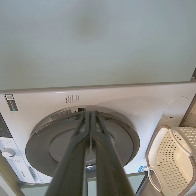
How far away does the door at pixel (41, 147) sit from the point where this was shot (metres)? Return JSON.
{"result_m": 0.492}

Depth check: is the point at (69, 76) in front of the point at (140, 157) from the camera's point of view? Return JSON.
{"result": true}

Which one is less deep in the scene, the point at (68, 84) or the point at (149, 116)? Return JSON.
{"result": "point at (68, 84)"}

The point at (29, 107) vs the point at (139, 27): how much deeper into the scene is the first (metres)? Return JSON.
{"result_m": 0.068}

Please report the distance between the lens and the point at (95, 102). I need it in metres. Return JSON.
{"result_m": 0.460}

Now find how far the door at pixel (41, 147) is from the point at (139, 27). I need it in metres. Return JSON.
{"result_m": 0.516}

